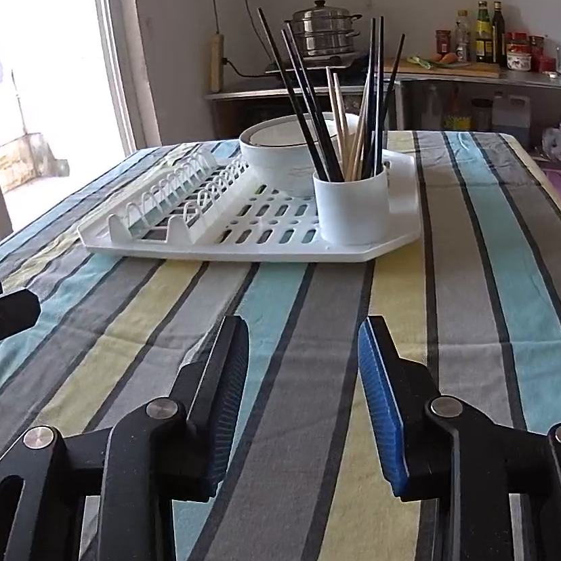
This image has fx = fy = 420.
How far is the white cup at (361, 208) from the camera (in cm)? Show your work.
True size ≈ 6.4 cm
Endpoints: (318, 213), (389, 205)
Apparent size = sqrt((389 - 318)^2 + (213 - 205)^2) = 71 px
Distance from the camera = focal length * true size / apparent size = 420 * 6.4 / 71 = 37.9 cm
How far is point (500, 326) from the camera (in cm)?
26.8
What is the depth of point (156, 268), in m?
0.394
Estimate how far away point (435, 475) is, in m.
0.065
